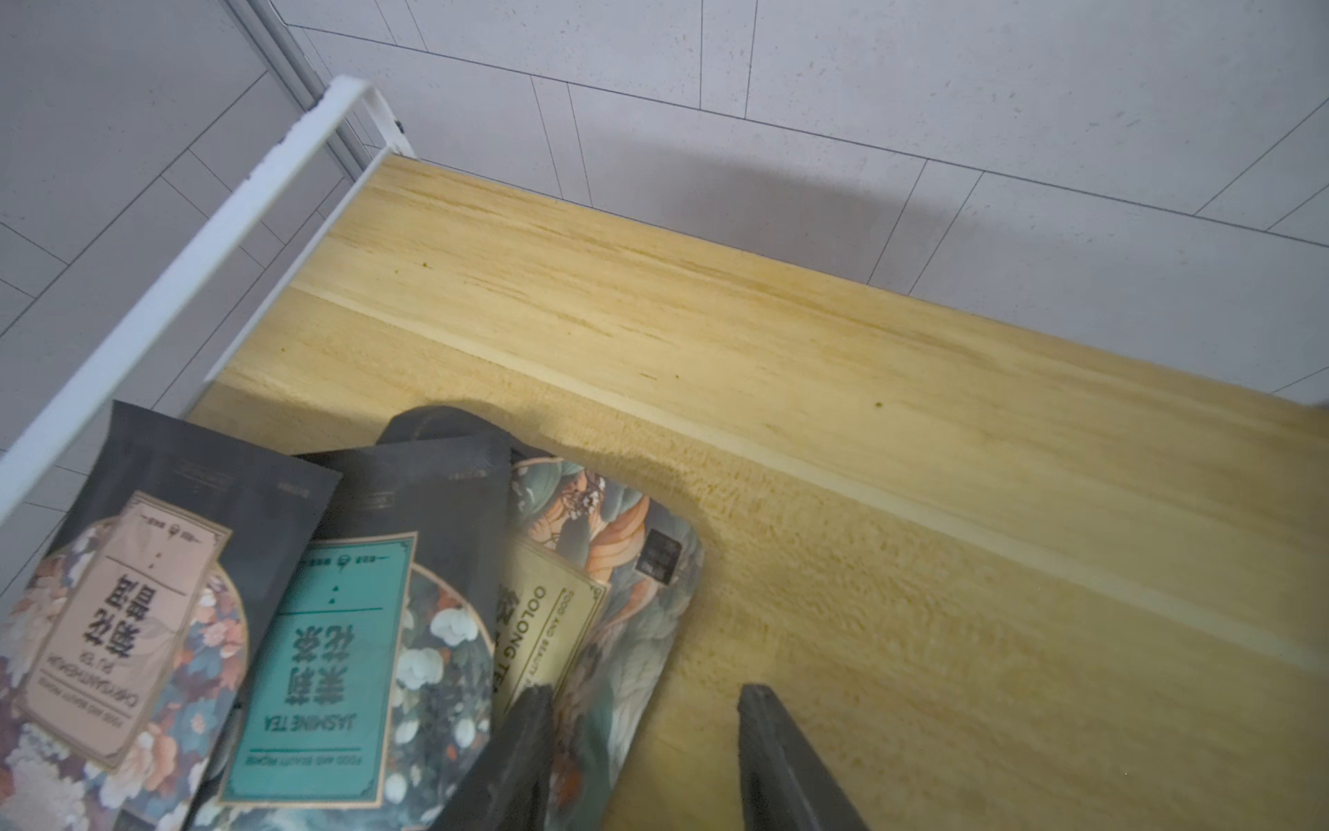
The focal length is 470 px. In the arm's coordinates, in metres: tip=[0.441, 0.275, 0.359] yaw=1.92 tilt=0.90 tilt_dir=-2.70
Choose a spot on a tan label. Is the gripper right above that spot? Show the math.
Tan label: pixel (551, 601)
Going straight down, the gripper lands at: (647, 707)
Gap right in the image ≈ -0.022 m
Gap up in the image ≈ 0.020 m
Image right, in the arm's axes = (cos(yaw), sin(yaw)) = (cos(1.92), sin(1.92)) = (-0.342, 0.940)
Image up, in the arm's axes = (-sin(yaw), cos(yaw)) = (-0.940, -0.342)
Move = gap right × image right + gap up × image up = -0.022 × (-0.342, 0.940) + 0.020 × (-0.940, -0.342) = (-0.011, -0.028) m
New position = tip + move = (0.441, 0.275) + (-0.011, -0.028) = (0.430, 0.247) m
Length of the move = √((-0.011)² + (-0.028)²) = 0.030 m
Lined up (within 0.02 m)? 0.030 ≥ 0.02, so no
